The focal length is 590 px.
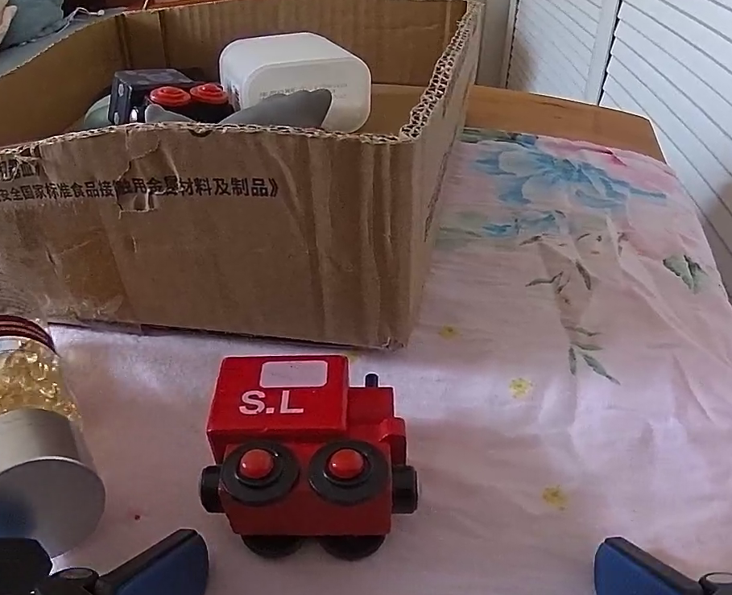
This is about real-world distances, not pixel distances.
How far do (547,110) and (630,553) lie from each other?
0.332m

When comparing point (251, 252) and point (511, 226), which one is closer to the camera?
point (251, 252)

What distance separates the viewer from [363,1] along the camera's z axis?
34.8 cm

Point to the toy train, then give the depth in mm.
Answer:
[308, 450], 141 mm

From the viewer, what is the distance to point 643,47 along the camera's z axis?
1.861 ft

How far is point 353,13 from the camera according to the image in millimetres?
354

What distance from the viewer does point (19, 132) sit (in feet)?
1.001

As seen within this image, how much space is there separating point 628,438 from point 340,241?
104 mm

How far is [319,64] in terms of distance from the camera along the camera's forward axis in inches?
10.51

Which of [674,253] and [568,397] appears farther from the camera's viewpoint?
[674,253]

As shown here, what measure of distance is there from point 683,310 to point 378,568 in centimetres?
15.7

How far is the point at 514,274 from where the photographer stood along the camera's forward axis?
23.4 cm

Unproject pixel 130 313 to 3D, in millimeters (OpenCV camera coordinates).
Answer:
(-84, 3, 203)

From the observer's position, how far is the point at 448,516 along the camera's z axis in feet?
0.497

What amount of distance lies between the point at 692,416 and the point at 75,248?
21.3cm

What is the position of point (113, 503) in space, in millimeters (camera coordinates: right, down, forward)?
(-75, 57, 157)

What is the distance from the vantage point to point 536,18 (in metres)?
1.123

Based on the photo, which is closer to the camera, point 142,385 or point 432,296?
point 142,385
